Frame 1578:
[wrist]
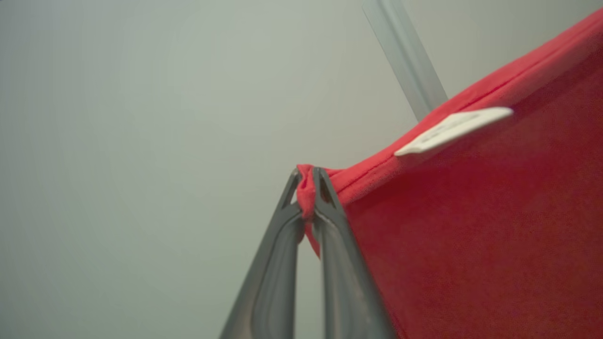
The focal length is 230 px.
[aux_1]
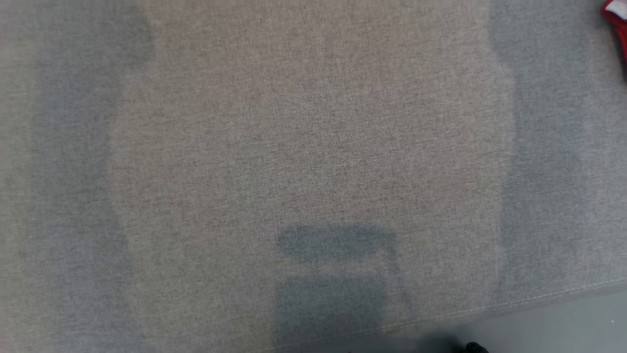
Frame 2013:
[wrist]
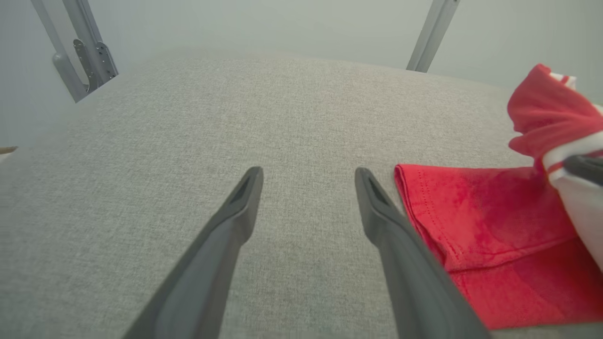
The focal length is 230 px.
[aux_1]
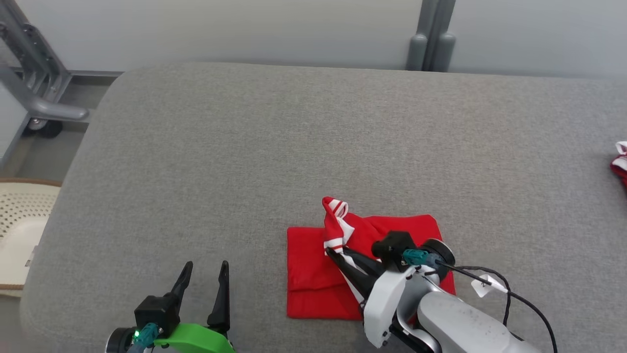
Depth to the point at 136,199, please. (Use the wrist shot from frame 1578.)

38.7 cm

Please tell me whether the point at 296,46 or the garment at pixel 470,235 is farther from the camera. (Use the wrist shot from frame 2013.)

The point at 296,46

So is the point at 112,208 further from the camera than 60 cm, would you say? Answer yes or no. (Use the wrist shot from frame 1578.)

No

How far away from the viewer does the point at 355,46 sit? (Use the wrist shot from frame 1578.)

41.5 cm

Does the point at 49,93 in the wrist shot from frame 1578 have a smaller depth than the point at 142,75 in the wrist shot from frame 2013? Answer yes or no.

No

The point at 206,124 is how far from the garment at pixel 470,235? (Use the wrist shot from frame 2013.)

24.8 cm

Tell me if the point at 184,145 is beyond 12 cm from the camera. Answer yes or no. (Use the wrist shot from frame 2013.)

Yes

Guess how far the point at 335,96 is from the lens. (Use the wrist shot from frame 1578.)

41.2 cm

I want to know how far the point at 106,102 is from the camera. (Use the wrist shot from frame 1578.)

38.3 cm

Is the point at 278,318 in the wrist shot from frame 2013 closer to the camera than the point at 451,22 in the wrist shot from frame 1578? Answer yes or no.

Yes

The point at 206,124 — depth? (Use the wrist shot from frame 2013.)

23.4 cm

